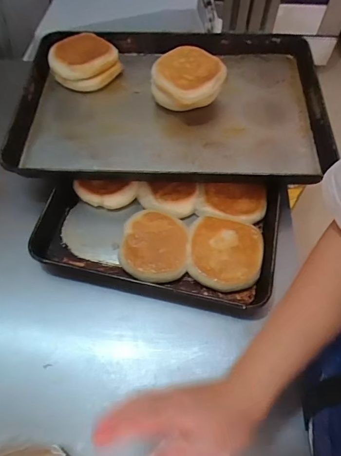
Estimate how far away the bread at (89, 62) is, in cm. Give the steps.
Edges: (47, 62), (121, 62)
Real size ≈ 16.5 cm
Size in pixels = 121 - 47 = 74 px
Focal length ≈ 340 px
Distance from the camera = focal length × real size / size in pixels = 340 × 16.5 / 74 = 75.8 cm
